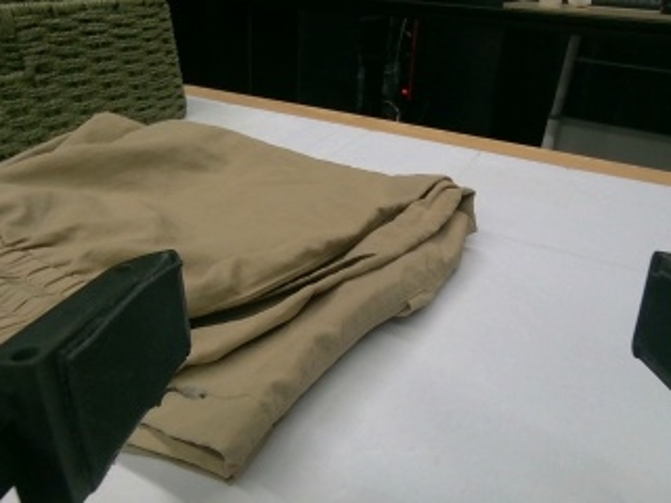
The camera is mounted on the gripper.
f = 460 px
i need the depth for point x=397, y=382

The depth is 7.8 in.

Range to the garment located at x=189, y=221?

The garment located at x=189, y=221 sits about 11.0 in away.

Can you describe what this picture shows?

A tan garment with a gathered, elastic-looking section lies folded on a white surface between two dark gripper fingers, with a green woven basket behind it.

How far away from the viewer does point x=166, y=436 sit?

That's 6.4 in.

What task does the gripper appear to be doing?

It seems to be handling or folding a piece of clothing on a table.

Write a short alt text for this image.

A robot gripper's view of folded tan clothing on a white table beside a woven basket.

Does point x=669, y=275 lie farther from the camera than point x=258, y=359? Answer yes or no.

no

